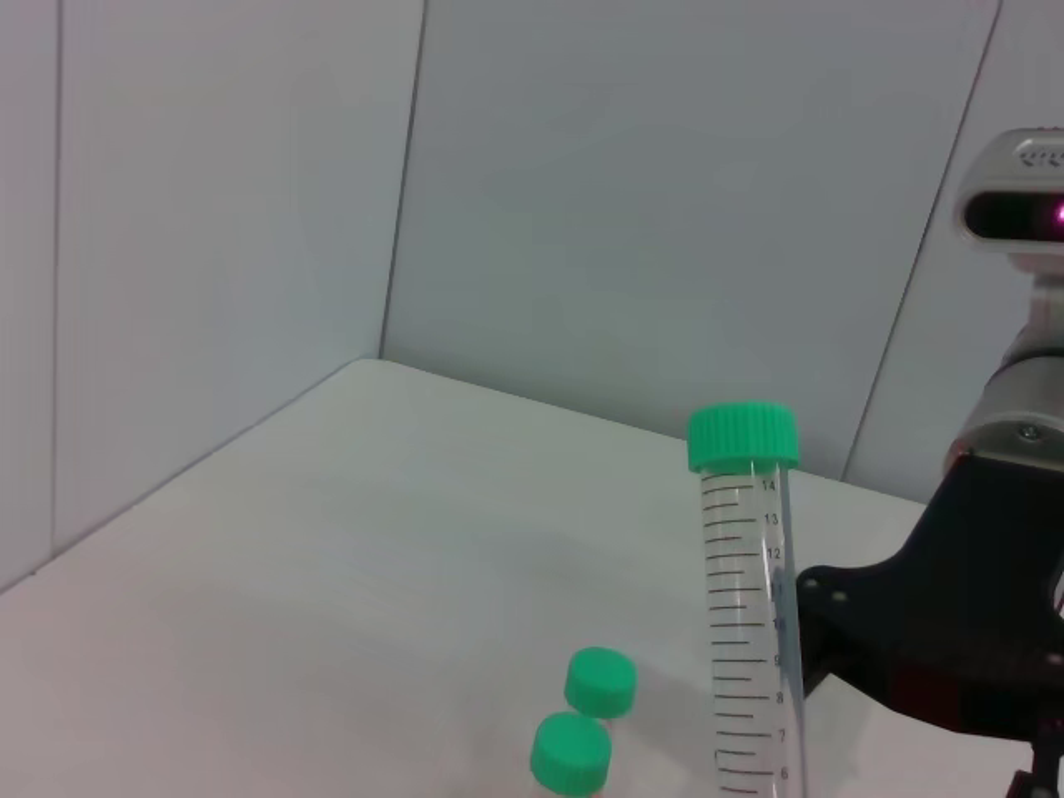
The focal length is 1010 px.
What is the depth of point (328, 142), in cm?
64.4
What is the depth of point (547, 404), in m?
0.82
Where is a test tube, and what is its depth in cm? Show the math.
Location: (571, 748)
Endpoints: (531, 754), (610, 754)
Apparent span = 610 - 531 = 79 px
Actual span ≈ 2.1 cm
Depth = focal length · actual span / apparent span = 1010 · 2.1 / 79 = 26.8 cm
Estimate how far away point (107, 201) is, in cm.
45.5
